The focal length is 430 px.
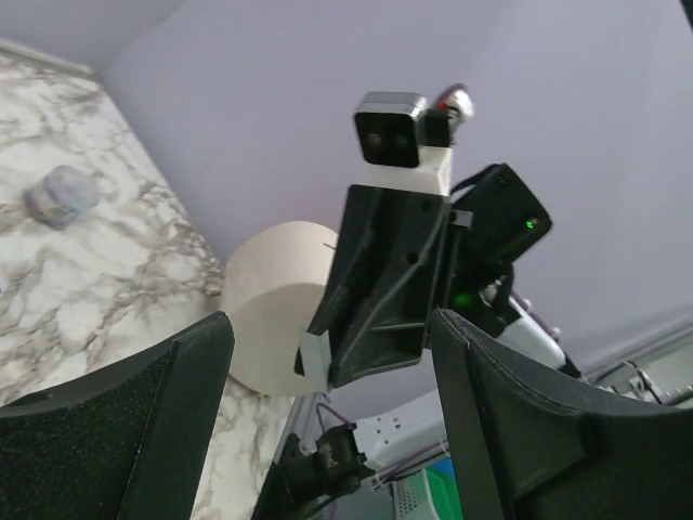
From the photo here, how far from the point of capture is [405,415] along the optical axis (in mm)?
607

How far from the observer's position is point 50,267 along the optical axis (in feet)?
1.57

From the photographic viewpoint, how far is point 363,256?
250mm

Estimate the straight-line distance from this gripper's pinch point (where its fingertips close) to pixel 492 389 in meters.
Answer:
0.07

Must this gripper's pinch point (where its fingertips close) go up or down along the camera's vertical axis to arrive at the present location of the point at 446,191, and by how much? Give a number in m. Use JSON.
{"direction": "up", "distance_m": 0.068}

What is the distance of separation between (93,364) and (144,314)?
122 millimetres

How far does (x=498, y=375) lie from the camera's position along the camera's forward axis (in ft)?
0.28

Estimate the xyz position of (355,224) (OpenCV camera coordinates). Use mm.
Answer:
(3, -25, 257)

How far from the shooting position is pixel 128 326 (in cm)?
53.9

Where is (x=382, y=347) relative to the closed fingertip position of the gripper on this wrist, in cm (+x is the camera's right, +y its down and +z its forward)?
(2.6, 2.8, 9.3)

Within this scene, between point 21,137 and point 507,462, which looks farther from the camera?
point 21,137

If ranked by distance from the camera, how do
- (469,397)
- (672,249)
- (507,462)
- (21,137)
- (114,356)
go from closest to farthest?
1. (507,462)
2. (469,397)
3. (114,356)
4. (21,137)
5. (672,249)

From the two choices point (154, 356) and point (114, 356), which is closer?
point (154, 356)

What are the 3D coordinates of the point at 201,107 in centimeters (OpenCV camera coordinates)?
(-29.1, -30.9, 82.6)

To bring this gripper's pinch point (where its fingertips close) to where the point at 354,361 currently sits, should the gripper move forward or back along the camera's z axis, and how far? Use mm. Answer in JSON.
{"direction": "forward", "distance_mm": 61}

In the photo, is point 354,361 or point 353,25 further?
point 353,25

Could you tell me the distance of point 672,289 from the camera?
32.34 inches

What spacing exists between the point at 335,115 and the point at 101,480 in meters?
0.81

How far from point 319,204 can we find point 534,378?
31.15 inches

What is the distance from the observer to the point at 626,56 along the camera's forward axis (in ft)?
2.41

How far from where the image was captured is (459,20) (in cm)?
74.6

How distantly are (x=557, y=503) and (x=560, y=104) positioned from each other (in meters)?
0.85

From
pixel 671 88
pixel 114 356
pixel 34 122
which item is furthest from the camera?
pixel 671 88

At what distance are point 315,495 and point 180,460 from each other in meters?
0.60

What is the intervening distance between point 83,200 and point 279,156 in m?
0.40

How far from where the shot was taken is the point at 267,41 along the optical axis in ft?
2.58

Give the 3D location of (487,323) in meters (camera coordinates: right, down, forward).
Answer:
(0.118, 0.049, 0.363)
